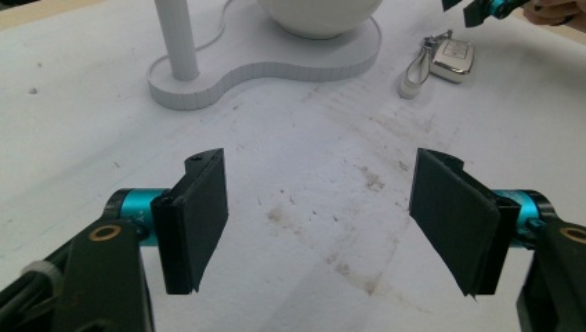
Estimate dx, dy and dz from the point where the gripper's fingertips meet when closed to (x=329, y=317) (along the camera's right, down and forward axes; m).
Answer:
(0.009, 0.071, 0.042)

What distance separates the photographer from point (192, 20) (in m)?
0.30

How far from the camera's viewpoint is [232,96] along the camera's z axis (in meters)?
0.25

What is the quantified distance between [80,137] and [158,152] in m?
0.06

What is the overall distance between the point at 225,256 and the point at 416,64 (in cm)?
26.0

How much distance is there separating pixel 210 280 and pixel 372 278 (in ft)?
0.30

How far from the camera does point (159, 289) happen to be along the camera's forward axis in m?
0.15

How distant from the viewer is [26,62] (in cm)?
24.4

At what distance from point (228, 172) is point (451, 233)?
0.15 metres

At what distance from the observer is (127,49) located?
0.893ft

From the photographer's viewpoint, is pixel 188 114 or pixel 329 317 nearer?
pixel 329 317

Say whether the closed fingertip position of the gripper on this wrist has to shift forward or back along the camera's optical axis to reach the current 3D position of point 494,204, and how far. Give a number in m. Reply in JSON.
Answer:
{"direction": "back", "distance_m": 0.041}

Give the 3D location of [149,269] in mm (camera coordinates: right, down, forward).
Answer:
(-76, 55, 159)

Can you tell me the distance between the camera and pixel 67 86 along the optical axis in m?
0.23

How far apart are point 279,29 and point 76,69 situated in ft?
0.60

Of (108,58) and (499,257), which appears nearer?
(499,257)

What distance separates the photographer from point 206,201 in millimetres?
88

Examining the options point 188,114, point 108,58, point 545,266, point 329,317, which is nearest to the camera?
point 545,266

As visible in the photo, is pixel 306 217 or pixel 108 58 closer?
pixel 306 217

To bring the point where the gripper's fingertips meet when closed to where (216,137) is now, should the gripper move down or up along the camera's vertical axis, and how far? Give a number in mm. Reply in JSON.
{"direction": "up", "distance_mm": 28}

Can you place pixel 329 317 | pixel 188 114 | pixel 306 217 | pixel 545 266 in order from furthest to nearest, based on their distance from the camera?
pixel 188 114 > pixel 306 217 > pixel 329 317 > pixel 545 266

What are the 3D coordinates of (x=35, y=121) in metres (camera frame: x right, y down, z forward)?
(-0.182, -0.032, 0.210)

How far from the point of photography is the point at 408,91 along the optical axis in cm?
27.7

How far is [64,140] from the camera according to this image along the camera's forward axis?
20.2 cm

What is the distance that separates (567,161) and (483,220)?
26.2 cm

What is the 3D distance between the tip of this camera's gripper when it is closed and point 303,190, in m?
0.09

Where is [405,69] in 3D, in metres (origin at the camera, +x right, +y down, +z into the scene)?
(0.117, -0.100, 0.310)
